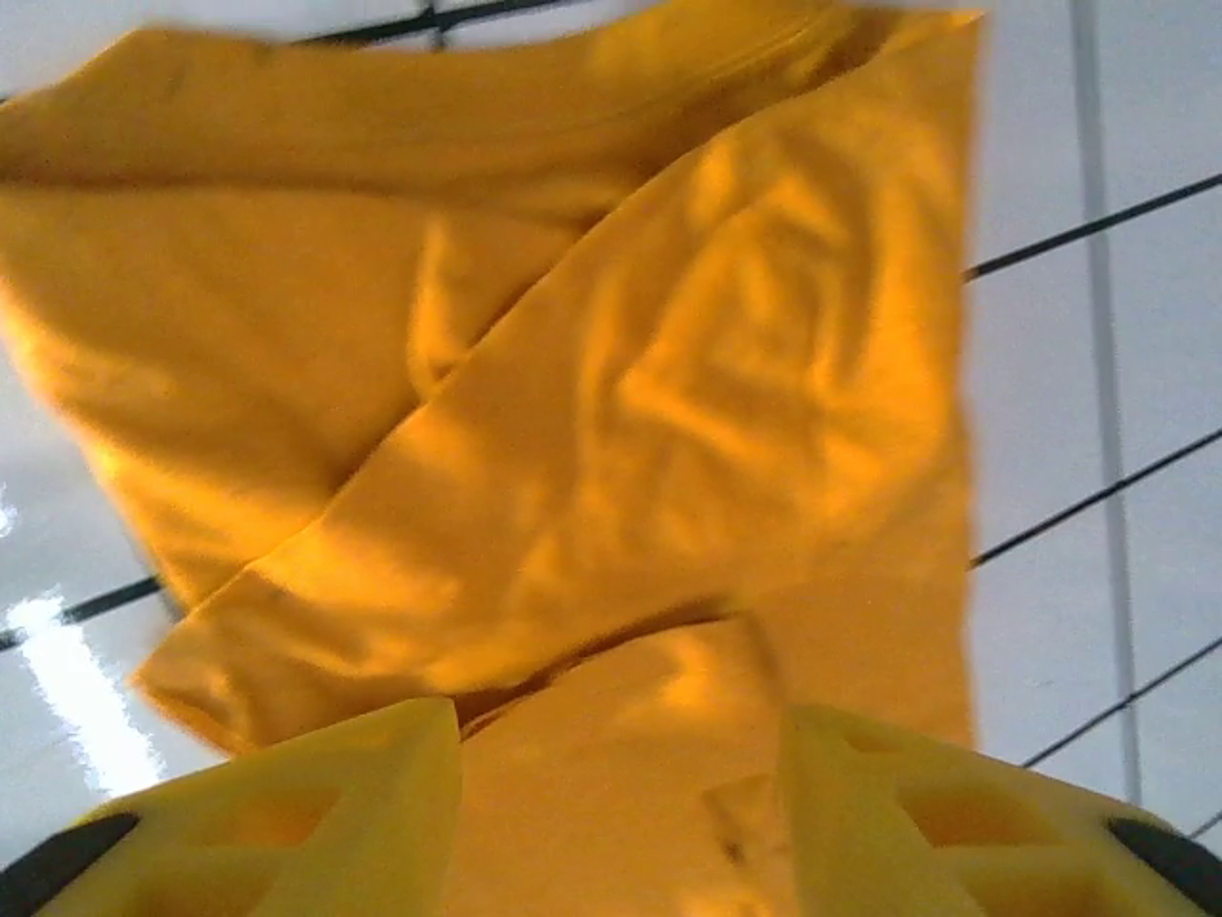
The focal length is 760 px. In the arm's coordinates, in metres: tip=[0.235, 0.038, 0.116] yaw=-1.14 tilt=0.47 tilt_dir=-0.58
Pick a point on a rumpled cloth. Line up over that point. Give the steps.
Rumpled cloth: pixel (669, 383)
Going straight down, the gripper lands at: (455, 525)
Offset right in the picture ≈ 0.057 m
Offset up in the picture ≈ 0.032 m
Picture right, in the arm's axes = (cos(yaw), sin(yaw)) = (cos(-1.14), sin(-1.14)) = (0.418, -0.909)
Picture up, in the arm's axes = (-sin(yaw), cos(yaw)) = (0.909, 0.418)
Move = offset right × picture right + offset up × picture up = 0.057 × (0.418, -0.909) + 0.032 × (0.909, 0.418) = (0.053, -0.038) m
Target = tip + move = (0.235, 0.038) + (0.053, -0.038) = (0.288, 0.000) m
Length of the move = √(0.053² + (-0.038)²) = 0.065 m
Lined up to begin with (within 0.02 m)? 0.065 ≥ 0.02, so no
